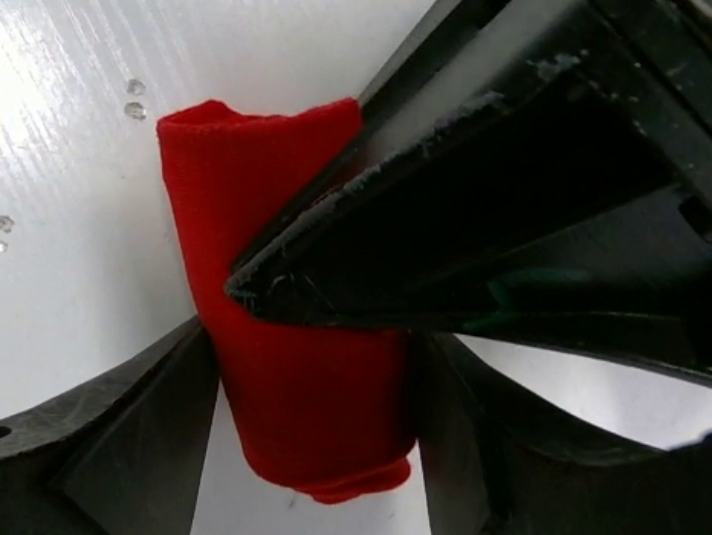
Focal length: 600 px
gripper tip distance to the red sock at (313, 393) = 26 millimeters
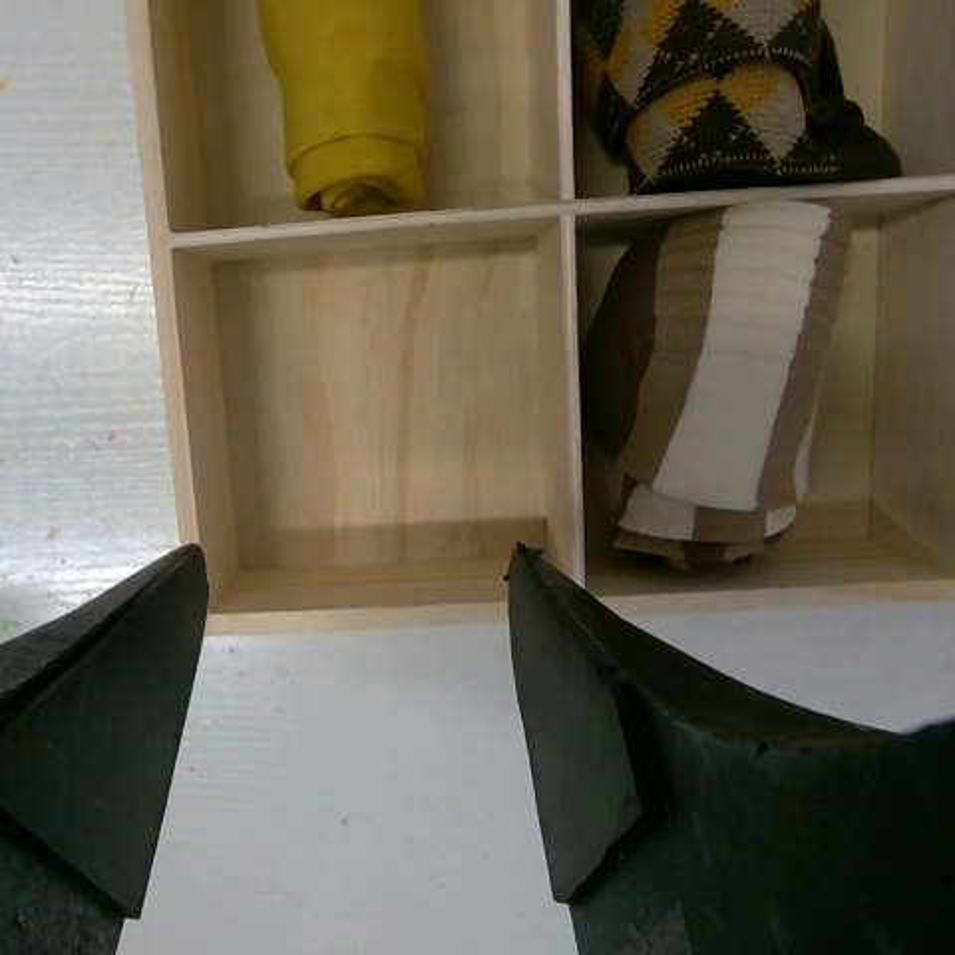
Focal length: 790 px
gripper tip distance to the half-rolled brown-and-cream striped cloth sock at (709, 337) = 120 millimeters
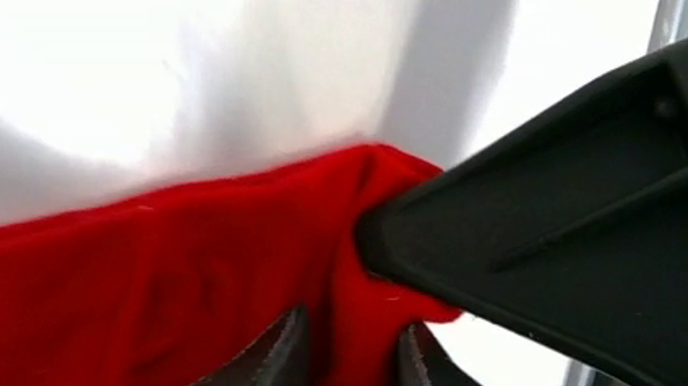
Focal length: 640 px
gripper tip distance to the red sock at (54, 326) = 63 millimeters
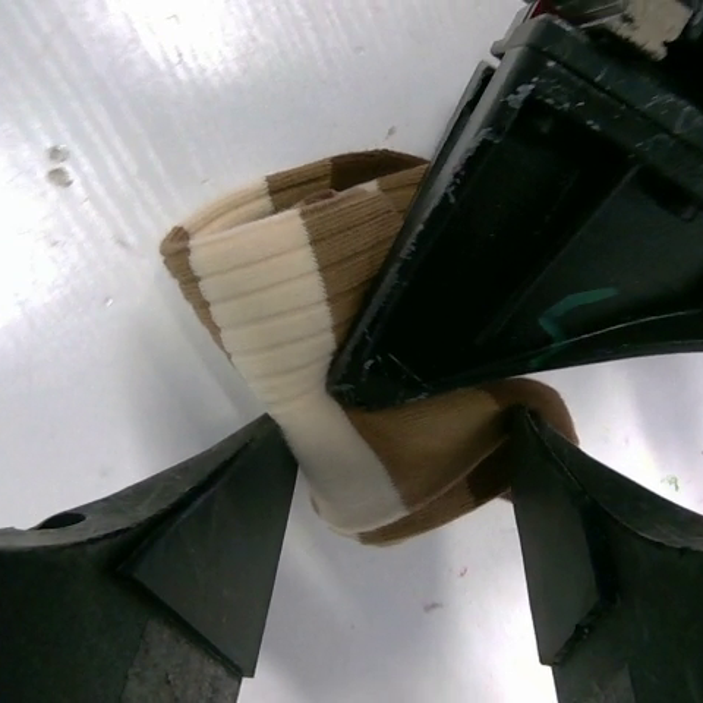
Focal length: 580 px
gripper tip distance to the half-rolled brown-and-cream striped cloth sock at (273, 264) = 54 millimeters
